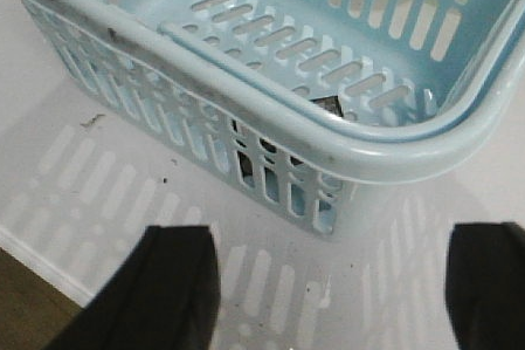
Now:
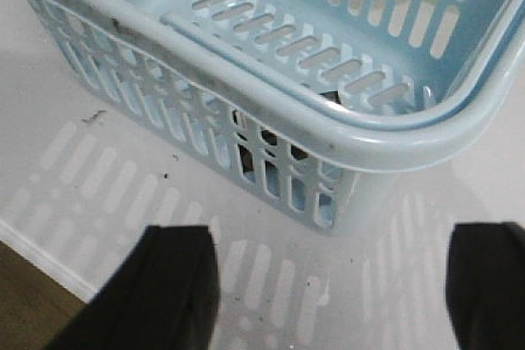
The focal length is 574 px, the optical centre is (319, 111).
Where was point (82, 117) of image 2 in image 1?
[80, 121]
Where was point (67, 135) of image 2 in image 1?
[65, 139]
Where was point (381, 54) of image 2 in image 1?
[382, 56]
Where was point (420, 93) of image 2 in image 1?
[421, 95]
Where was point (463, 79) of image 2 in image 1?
[465, 88]
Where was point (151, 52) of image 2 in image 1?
[148, 62]
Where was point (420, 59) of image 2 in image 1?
[421, 61]
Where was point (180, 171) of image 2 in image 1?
[179, 175]
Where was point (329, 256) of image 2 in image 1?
[329, 262]
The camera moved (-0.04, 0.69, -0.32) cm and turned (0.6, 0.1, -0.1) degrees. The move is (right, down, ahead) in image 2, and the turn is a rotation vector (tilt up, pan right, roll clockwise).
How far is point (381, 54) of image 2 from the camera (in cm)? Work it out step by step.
Match in image 1: (382, 56)
Lens distortion: small
With the camera's turn undone = (382, 56) rotated by (-0.6, -0.1, 0.1) degrees = (381, 62)
Shift in y = 62 - 54 = 8 px, too small to triangulate
Depth by eye ≈ 47.7 cm
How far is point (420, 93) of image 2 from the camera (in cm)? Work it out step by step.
Match in image 1: (421, 95)
Lens distortion: small
With the camera's turn undone = (421, 95) rotated by (-0.6, -0.1, 0.1) degrees = (420, 101)
Shift in y = 101 - 93 = 8 px, too small to triangulate
Depth by eye ≈ 46.4 cm
